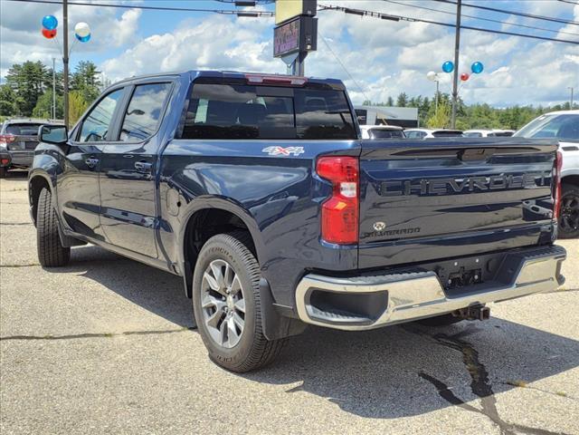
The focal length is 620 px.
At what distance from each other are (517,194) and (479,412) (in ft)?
4.46

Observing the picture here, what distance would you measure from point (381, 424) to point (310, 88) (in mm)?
3043

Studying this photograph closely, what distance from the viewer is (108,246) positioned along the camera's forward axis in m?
5.54

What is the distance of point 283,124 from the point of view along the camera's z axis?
5.17 meters

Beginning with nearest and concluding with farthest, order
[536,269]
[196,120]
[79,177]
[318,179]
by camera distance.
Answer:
[318,179] → [536,269] → [196,120] → [79,177]

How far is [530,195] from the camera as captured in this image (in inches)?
157

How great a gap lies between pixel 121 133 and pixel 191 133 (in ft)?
3.06

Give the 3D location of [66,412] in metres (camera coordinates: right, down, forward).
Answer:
(-1.22, 1.07, 3.40)

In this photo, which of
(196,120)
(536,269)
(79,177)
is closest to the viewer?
(536,269)

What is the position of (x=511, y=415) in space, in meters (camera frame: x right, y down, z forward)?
(1.22, 1.09, 3.41)

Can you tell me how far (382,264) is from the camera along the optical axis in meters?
3.33

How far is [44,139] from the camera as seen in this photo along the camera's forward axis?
6059mm

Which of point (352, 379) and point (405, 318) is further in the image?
point (352, 379)

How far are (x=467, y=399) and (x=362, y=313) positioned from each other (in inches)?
36.6

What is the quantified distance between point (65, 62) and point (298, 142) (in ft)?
67.0

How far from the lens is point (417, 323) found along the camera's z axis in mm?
5074

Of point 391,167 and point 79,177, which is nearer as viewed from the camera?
point 391,167

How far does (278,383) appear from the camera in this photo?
3.83 m

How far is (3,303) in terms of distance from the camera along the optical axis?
5449mm

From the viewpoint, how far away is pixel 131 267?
691cm

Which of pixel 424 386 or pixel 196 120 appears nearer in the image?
pixel 424 386

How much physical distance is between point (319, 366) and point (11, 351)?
7.05 feet

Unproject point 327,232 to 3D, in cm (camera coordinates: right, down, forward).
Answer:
(20, 8, 322)
